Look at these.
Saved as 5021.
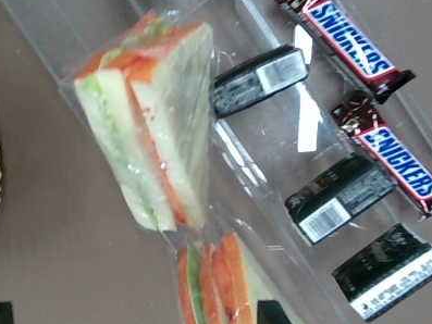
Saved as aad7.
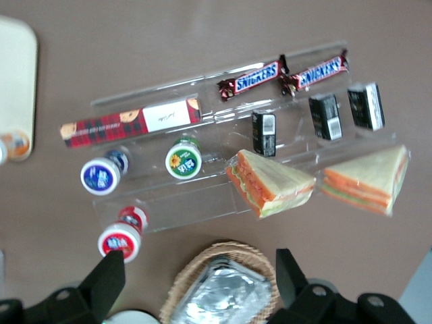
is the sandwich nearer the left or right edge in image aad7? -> right
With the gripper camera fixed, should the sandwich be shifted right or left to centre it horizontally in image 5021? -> right
